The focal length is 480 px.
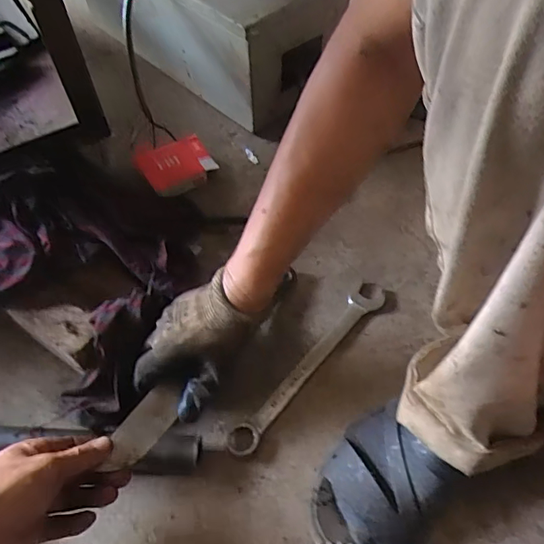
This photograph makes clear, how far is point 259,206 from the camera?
16.44 inches

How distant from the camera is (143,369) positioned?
1.483ft

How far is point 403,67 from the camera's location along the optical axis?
13.48 inches

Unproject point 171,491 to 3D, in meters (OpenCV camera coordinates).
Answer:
(-0.095, 0.208, 0.454)

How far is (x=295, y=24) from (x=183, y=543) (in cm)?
63.5

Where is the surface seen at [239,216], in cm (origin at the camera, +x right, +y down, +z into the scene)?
(-4.4, -7.5, 65.0)

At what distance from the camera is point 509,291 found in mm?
209

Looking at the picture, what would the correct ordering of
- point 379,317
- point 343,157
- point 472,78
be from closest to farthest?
point 472,78, point 343,157, point 379,317

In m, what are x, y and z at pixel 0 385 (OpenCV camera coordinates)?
(-0.289, 0.121, 0.512)

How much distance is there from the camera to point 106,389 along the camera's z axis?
0.479 m

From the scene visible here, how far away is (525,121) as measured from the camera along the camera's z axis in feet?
0.513

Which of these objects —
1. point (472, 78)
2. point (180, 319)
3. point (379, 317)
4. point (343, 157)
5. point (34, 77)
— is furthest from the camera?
point (34, 77)

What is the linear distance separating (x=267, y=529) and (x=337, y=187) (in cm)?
31.6

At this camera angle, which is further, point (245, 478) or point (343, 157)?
point (245, 478)

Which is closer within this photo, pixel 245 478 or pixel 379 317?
pixel 245 478

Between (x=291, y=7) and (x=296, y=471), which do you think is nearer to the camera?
(x=296, y=471)

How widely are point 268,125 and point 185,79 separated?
157mm

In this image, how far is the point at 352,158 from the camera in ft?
1.311

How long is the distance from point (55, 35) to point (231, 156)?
0.983 feet

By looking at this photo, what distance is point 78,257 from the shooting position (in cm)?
50.1

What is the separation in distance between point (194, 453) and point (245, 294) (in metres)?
0.166

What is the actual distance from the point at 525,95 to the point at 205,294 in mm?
340

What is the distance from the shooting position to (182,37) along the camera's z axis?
0.744 m
